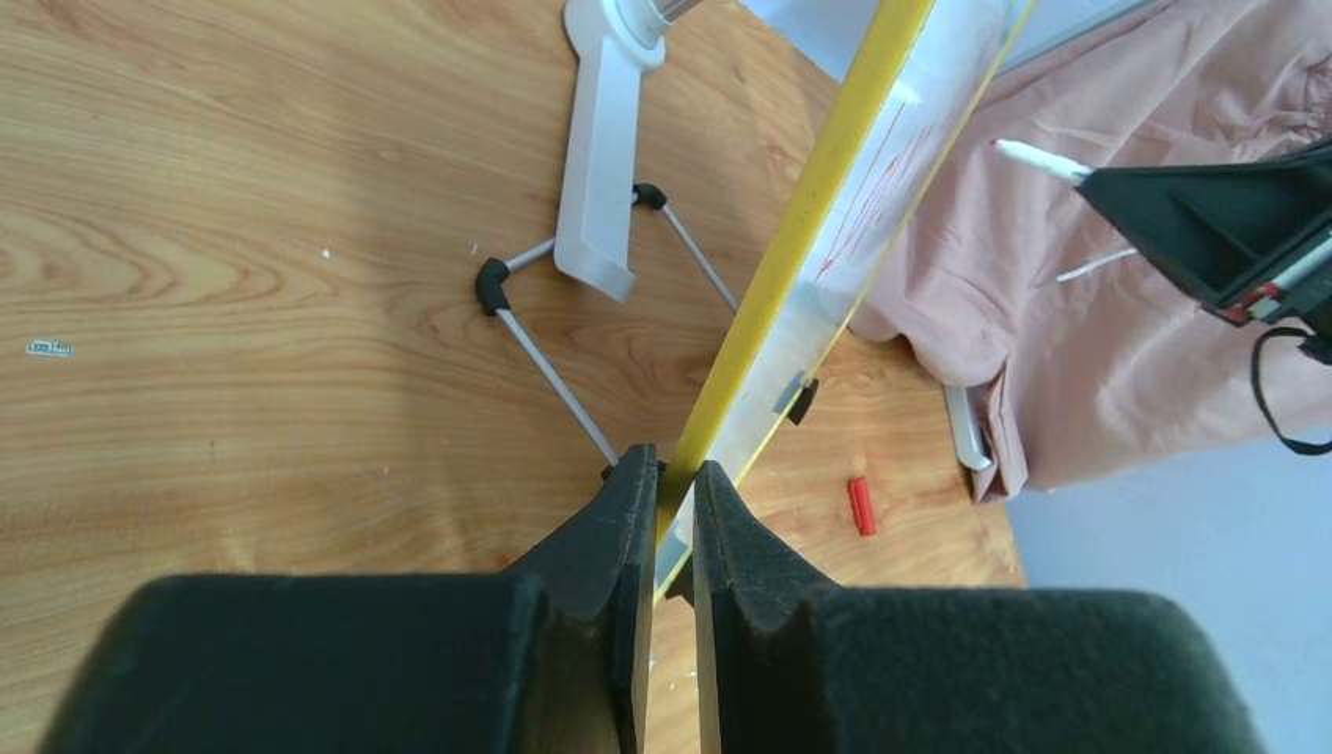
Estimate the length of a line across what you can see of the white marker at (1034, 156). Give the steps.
Actual size: about 4.7 cm
Edge pixels: (994, 140), (1085, 178)
Size in pixels = sqrt((1085 - 994)^2 + (178 - 140)^2) = 99 px
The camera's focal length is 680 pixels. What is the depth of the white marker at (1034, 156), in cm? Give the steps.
Distance = focal length * actual size / size in pixels = 680 * 4.7 / 99 = 32.3 cm
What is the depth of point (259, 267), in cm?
21.6
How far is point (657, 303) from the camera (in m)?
0.38
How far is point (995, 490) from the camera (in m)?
0.70
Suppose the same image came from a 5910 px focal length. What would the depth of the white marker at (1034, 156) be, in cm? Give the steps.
Distance = focal length * actual size / size in pixels = 5910 * 4.7 / 99 = 280.6 cm
